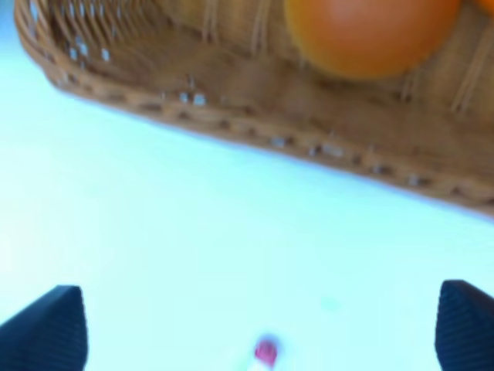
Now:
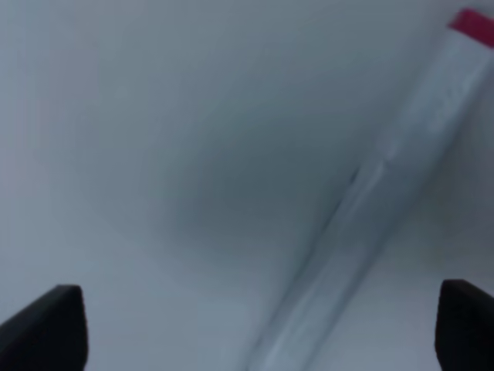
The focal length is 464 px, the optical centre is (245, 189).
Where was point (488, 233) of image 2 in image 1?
out of view
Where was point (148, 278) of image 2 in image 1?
out of view
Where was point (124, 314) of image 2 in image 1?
out of view
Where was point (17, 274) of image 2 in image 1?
out of view
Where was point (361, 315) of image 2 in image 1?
out of view
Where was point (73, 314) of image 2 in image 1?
on the gripper
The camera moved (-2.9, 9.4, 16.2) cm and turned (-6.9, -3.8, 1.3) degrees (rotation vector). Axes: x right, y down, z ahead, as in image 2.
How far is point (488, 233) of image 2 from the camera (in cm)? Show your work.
Match in image 1: out of view, so can't triangulate
Depth by eye ~ 12.9 cm
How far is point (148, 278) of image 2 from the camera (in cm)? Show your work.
Match in image 1: out of view, so can't triangulate
Depth by eye ~ 15.4 cm
